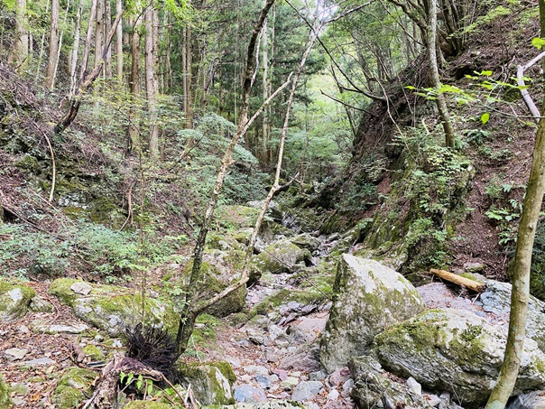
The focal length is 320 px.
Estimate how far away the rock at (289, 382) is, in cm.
407.0
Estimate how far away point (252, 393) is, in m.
3.73
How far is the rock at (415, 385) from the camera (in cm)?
340.6
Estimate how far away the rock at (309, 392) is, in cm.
380.5
